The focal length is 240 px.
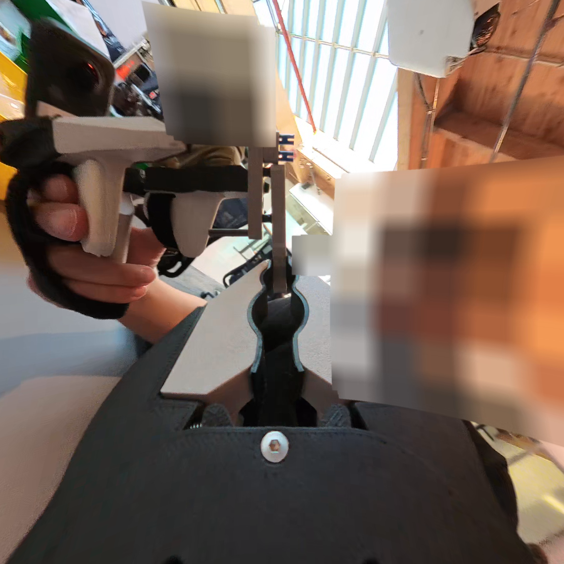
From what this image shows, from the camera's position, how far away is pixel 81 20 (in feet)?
3.613

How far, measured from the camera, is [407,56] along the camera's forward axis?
1.820 meters

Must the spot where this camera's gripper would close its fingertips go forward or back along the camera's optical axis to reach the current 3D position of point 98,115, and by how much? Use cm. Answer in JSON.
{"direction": "forward", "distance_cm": 2.9}

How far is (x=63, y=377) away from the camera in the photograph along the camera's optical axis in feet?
0.802

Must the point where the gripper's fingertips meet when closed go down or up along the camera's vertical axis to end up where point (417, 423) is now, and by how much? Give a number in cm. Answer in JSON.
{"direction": "down", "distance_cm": 4.9}

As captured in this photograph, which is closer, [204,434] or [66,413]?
[204,434]

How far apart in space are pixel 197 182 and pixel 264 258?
268.9cm

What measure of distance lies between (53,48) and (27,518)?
12.56 inches

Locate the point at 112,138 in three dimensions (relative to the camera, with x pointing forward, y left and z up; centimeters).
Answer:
(9.3, 6.7, 5.6)

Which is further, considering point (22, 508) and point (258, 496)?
point (22, 508)

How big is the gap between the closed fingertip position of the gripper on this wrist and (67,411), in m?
0.260

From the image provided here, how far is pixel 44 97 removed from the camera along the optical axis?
0.158m

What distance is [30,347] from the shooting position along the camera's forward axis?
23.7cm

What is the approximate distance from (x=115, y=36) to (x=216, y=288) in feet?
9.999

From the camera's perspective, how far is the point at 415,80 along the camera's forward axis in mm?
2307

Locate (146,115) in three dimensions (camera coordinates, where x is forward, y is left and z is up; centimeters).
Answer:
(92.4, 53.1, 65.2)

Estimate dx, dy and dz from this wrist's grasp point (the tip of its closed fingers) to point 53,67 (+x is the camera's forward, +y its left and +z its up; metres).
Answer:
(0.001, 0.148, 0.126)

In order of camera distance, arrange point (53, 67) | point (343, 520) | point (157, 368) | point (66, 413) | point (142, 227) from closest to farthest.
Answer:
point (343, 520), point (157, 368), point (53, 67), point (66, 413), point (142, 227)

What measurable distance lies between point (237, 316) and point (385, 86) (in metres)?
6.530

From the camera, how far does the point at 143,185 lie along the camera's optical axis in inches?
6.57

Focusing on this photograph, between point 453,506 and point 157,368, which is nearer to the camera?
point 453,506

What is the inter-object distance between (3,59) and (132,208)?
0.439m

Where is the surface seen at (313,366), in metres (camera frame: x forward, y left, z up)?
(0.071, -0.010, -0.025)

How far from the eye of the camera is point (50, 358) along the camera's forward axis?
0.245 m

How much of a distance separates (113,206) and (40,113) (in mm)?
125

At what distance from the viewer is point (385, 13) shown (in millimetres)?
4270

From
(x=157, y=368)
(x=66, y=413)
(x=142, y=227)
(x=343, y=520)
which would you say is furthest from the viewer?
(x=142, y=227)
